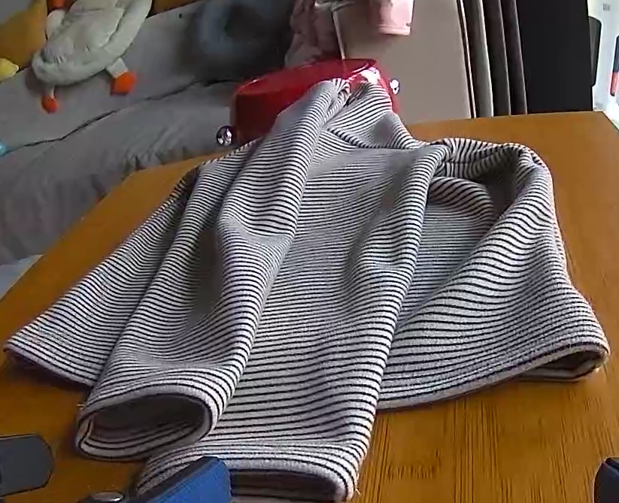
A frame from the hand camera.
| closest to lens, point column 290, row 211 or point column 182, row 392 | point column 182, row 392 |
| lens-to-point column 149, row 396 distance (cm) | 21.4 |
| point column 259, row 98 vs point column 189, row 331 depth delta (cm) | 51.9 |
| camera-to-point column 611, row 484 distance (cm) | 10.1 |
| estimated 3D distance, point column 611, row 484 to point column 259, row 98 (cm) | 75.7 |
| point column 74, row 471 distance from lens (cm) | 23.6 |
